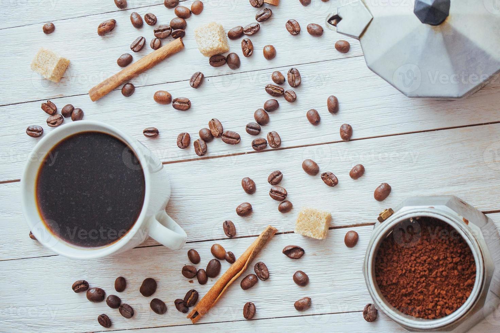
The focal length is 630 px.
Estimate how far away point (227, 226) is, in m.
0.44
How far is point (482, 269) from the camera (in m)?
0.36
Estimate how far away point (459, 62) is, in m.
0.37
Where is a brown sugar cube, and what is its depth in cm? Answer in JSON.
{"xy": [313, 223], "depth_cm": 42.5}
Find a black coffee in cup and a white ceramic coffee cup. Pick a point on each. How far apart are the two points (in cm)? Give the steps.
Black coffee in cup: at (90, 189), depth ≈ 39.1 cm
White ceramic coffee cup: at (148, 212), depth ≈ 38.4 cm
Offset in the image plane ≈ 4.0 cm
Depth offset = 39.1 - 38.4 = 0.7 cm
Distance = √(offset in the image plane² + depth offset²) = √(4.0² + 0.7²) = 4.1 cm
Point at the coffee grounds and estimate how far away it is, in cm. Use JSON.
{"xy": [425, 269], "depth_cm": 39.1}
